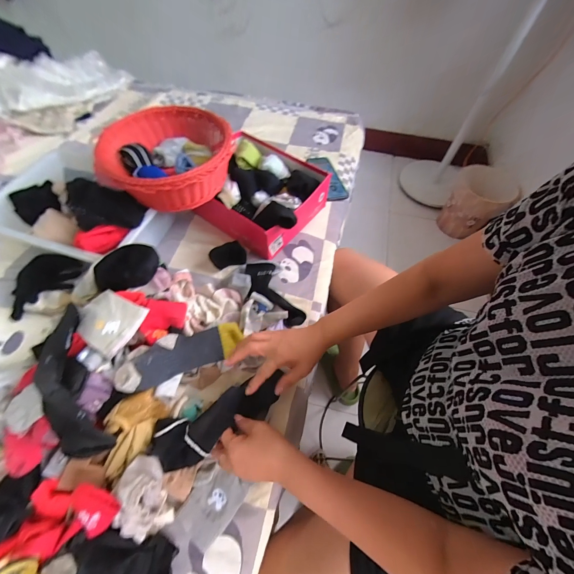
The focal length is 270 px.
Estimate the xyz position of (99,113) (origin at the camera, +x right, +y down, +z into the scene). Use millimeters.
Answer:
(-677, -626, 979)

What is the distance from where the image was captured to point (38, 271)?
23.33 inches

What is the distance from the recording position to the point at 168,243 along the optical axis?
2.232 feet

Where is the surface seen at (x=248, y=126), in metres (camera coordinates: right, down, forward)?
(-0.140, -0.576, 0.975)

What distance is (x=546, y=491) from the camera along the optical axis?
0.182 meters

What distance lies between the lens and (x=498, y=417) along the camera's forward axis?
23.0 cm

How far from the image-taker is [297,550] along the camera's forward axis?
401 mm

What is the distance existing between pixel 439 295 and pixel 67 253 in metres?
0.682

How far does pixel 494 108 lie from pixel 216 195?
4.358 ft

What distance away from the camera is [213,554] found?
0.386 metres

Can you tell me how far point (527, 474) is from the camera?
0.194 m

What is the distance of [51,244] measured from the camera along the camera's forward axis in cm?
54.5

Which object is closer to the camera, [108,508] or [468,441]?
[468,441]

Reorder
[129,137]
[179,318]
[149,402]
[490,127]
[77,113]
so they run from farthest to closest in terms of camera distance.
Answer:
[490,127] > [77,113] > [129,137] > [179,318] > [149,402]

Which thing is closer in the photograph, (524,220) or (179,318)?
(524,220)

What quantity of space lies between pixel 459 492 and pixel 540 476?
17.3 centimetres

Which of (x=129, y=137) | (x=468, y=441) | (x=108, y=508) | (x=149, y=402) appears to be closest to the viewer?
(x=468, y=441)

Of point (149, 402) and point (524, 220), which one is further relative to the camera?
point (149, 402)

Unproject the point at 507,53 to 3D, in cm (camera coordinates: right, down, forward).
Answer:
(79.7, -84.2, 97.9)

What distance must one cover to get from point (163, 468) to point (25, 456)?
199 millimetres

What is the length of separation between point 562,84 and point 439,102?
0.426m

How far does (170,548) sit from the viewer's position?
14.50 inches

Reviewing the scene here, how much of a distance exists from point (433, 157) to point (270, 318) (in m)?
1.547
